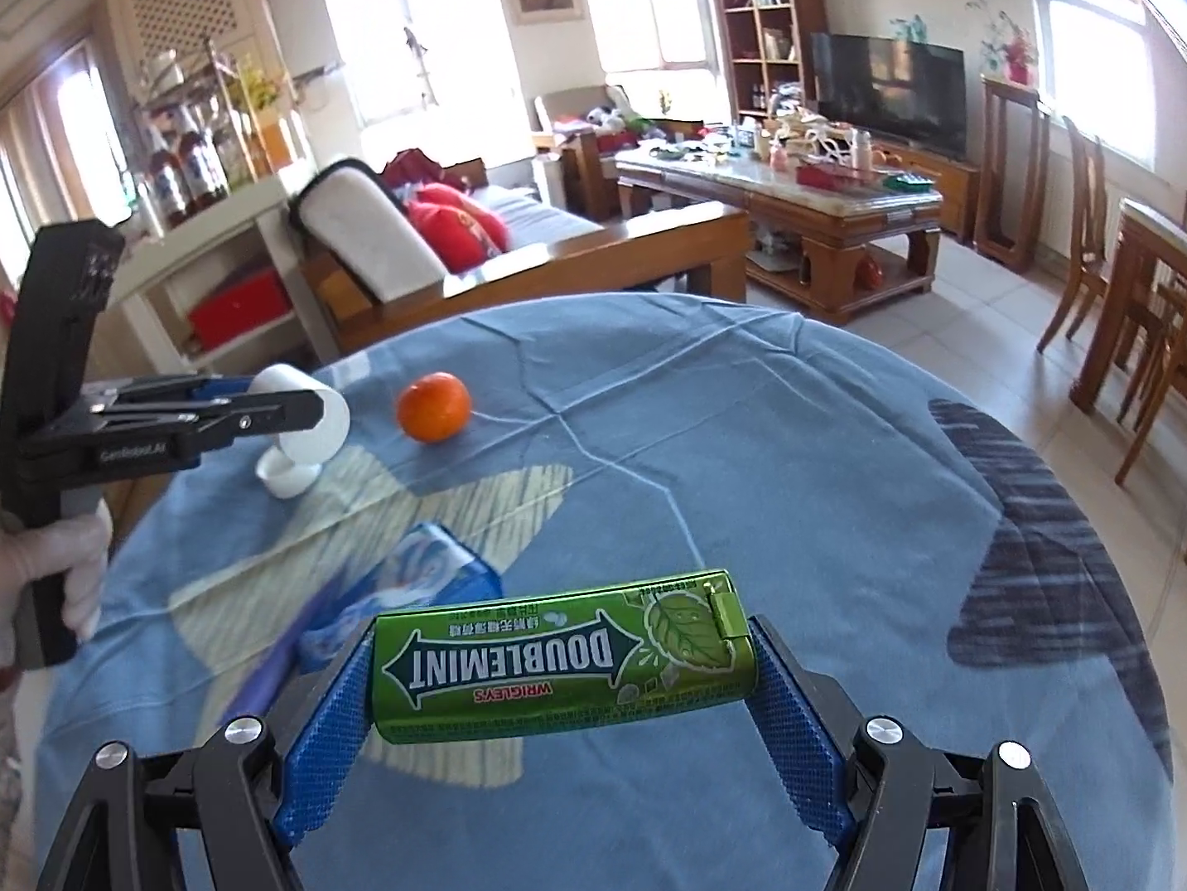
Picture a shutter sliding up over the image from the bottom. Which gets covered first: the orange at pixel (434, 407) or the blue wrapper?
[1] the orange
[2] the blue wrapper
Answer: 2
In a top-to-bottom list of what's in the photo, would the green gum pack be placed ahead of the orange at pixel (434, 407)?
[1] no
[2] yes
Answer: 1
